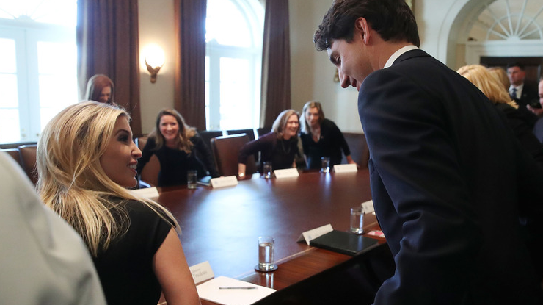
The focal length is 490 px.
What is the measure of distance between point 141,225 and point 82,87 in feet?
14.1

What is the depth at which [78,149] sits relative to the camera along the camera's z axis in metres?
1.33

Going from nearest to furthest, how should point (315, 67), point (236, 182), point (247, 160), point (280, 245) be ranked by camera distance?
point (280, 245)
point (236, 182)
point (247, 160)
point (315, 67)

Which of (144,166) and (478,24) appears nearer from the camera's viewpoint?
(144,166)

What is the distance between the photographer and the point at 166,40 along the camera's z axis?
591cm

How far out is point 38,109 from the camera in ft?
17.0

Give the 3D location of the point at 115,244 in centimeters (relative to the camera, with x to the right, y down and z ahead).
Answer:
(-38, 22, 118)

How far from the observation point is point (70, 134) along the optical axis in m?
1.32

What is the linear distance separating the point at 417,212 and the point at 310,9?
736 cm

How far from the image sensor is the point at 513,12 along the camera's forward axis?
638 cm

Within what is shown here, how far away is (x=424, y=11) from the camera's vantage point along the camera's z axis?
6.81 metres

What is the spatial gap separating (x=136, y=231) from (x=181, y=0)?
204 inches

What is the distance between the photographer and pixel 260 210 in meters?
2.70

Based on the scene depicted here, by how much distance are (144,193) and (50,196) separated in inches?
65.0

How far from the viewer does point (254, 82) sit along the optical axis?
7.62m

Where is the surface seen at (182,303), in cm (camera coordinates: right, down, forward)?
(-23, 39, 125)

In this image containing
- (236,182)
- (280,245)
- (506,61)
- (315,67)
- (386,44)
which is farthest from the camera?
(315,67)

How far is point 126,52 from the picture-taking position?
17.7 ft

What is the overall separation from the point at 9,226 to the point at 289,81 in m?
7.26

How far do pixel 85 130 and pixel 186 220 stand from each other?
1.18 metres

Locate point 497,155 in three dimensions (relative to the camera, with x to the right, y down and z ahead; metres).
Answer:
(0.43, 0.01, 0.93)

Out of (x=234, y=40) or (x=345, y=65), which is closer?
(x=345, y=65)

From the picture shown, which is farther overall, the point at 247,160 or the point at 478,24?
the point at 478,24
